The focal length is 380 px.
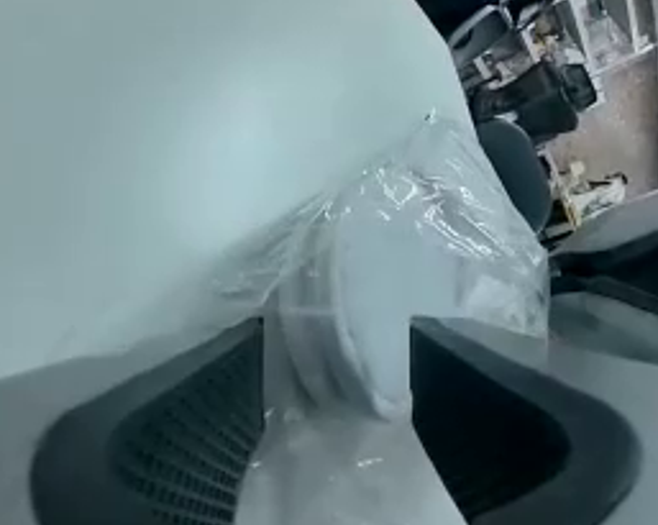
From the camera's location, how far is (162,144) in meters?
0.125

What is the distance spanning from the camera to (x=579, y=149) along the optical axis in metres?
4.144

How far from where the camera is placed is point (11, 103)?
8.3 cm

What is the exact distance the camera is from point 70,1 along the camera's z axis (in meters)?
0.097

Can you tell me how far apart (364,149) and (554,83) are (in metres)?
2.359

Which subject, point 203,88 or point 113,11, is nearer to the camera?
point 113,11

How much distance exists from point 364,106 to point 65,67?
0.211m

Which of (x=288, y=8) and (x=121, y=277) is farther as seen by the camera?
(x=288, y=8)

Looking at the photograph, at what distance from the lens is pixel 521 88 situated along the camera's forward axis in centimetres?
208.7

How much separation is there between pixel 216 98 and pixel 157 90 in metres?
0.030

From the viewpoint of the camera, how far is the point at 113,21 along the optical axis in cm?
11.1

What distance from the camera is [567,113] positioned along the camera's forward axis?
2002 millimetres

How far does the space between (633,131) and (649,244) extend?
535.7 centimetres

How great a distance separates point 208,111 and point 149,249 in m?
0.064

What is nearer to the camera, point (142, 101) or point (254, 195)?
point (142, 101)

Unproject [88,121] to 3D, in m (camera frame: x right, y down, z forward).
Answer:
(-0.075, -0.039, 0.102)

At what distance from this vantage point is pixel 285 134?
0.183 metres

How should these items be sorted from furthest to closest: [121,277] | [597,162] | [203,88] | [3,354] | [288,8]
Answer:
[597,162] > [288,8] > [203,88] > [121,277] > [3,354]

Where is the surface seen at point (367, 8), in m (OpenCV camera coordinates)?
(0.039, -0.250, 0.327)

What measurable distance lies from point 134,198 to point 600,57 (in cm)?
339.0

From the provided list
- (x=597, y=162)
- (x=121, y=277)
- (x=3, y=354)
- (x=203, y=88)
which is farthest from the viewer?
(x=597, y=162)

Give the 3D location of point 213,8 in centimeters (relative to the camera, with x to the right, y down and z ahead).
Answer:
(-5.9, -12.0, 15.6)

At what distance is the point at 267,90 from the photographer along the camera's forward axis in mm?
178
